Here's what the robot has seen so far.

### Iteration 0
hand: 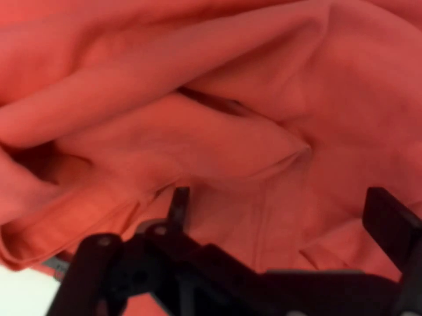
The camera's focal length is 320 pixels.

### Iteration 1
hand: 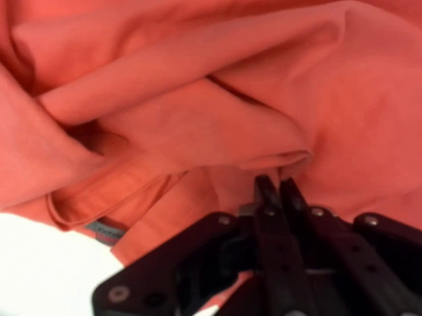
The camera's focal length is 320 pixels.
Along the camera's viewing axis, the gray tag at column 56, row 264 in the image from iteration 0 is 18.1 centimeters out.
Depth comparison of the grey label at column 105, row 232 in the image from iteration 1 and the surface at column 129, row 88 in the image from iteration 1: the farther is the grey label at column 105, row 232 in the image from iteration 1.
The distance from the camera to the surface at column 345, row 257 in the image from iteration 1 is 9.3 centimeters.
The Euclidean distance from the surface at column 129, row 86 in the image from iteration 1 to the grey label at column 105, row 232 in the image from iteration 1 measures 10.5 centimeters.
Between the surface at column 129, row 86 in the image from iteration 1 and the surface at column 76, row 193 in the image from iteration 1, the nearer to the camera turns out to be the surface at column 129, row 86 in the image from iteration 1.
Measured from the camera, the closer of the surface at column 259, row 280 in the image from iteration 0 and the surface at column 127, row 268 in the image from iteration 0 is the surface at column 259, row 280 in the image from iteration 0.
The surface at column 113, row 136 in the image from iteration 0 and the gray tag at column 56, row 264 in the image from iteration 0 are 8.7 centimeters apart.
